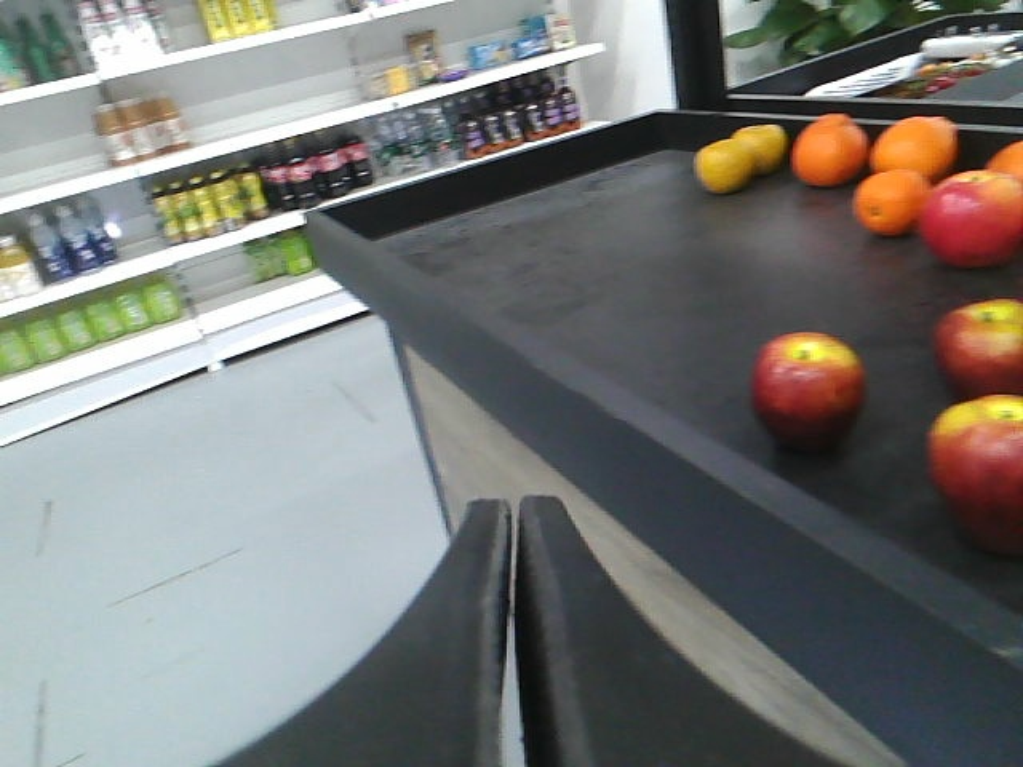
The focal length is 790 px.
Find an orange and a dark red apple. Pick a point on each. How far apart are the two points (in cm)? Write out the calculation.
Orange: at (889, 198), depth ≈ 88.3 cm
Dark red apple: at (808, 376), depth ≈ 53.5 cm
Offset across the image ≈ 29.2 cm
Depth offset = 88.3 - 53.5 = 34.8 cm
Straight-line distance = √(offset across the image² + depth offset²) = √(29.2² + 34.8²) = 45.4 cm
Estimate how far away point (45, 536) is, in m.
2.036
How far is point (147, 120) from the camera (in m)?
2.696
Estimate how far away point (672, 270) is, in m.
0.954
